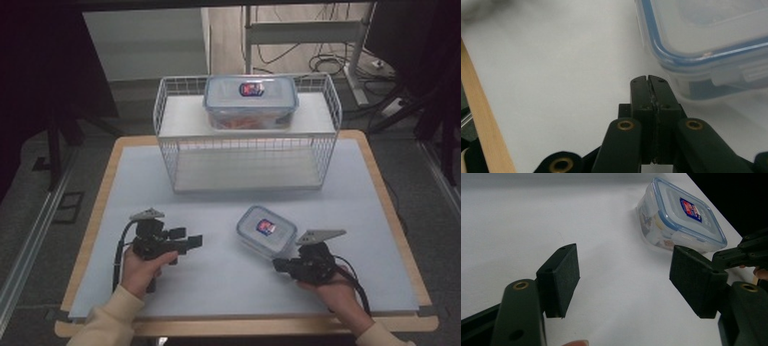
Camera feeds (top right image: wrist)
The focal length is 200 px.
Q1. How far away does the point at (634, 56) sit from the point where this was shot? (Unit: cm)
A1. around 15.4 centimeters

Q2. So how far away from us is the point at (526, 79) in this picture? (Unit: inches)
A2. around 7.4 inches

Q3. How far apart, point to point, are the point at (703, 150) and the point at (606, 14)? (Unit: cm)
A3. around 16.3 centimeters

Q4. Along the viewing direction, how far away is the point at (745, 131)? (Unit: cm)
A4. around 10.3 centimeters

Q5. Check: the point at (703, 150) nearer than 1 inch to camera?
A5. no

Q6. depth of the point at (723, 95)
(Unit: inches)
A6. around 4.6 inches

